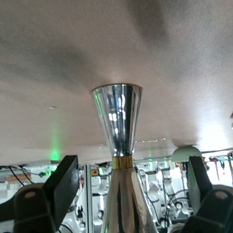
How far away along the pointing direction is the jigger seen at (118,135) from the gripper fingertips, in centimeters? around 2.8 cm
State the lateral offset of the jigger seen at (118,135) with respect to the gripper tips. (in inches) 0.5 in left
